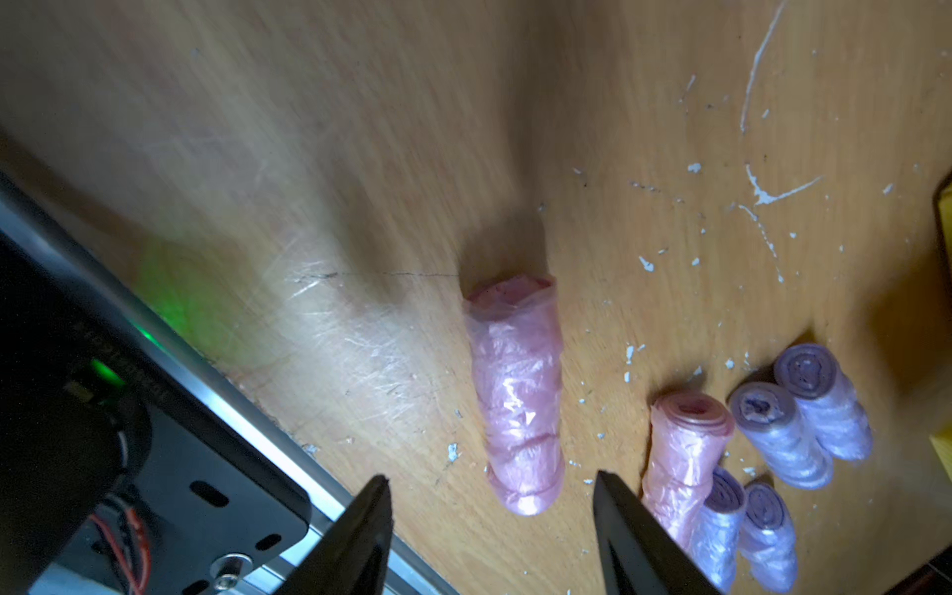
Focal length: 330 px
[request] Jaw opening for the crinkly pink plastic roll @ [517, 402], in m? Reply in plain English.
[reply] A gripper closing on the crinkly pink plastic roll @ [517, 402] needs an opening of about 0.037 meters.
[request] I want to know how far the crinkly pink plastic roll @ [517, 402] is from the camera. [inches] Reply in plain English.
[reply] The z-distance from the camera to the crinkly pink plastic roll @ [517, 402] is 5.4 inches.
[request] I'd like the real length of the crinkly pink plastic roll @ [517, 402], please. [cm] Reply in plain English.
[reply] In the real world, the longest dimension of the crinkly pink plastic roll @ [517, 402] is about 10.6 centimeters.
